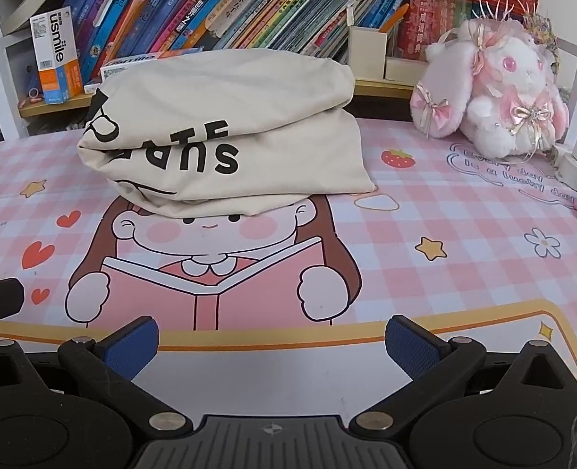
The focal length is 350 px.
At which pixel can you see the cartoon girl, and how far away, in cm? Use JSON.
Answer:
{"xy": [211, 270], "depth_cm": 22.9}

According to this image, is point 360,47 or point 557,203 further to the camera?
point 360,47

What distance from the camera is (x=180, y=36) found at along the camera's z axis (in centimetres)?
43.3

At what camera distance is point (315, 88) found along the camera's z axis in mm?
295

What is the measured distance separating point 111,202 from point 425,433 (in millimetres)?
303

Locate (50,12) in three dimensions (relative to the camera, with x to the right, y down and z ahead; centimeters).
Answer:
(-31.8, -30.3, 32.3)

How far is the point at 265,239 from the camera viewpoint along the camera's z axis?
25.3 centimetres

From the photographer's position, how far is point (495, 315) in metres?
0.204

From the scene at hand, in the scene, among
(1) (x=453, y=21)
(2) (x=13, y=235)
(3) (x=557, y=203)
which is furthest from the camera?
(1) (x=453, y=21)

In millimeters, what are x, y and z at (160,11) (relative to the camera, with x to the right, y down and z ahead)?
(-180, -322, 407)

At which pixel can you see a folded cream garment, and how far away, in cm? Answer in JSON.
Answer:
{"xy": [230, 133], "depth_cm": 25.9}

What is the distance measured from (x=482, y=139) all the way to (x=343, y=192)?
0.205m

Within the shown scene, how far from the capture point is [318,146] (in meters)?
0.296

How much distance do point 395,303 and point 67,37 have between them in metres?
0.531

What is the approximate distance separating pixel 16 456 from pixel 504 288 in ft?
0.903

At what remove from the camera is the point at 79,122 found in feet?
1.552

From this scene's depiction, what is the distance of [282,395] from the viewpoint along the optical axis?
165 mm

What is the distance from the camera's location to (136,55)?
42.9 centimetres

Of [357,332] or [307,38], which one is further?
[307,38]
